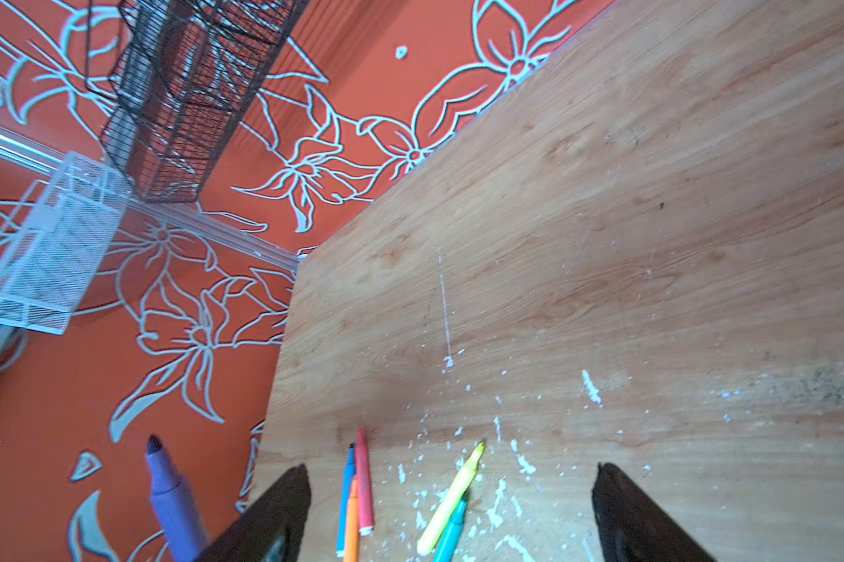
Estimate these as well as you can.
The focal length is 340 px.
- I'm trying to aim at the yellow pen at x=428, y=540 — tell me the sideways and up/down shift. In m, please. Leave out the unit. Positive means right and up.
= [-0.021, -0.277]
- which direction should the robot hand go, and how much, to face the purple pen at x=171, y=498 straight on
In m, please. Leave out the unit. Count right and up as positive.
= [-0.139, -0.076]
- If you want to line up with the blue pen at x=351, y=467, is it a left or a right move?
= left
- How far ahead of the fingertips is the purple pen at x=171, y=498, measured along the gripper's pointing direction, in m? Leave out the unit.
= 0.046
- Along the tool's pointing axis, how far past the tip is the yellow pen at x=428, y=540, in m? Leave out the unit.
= 0.135
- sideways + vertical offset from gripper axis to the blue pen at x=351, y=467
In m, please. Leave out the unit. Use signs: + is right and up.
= [-0.136, -0.329]
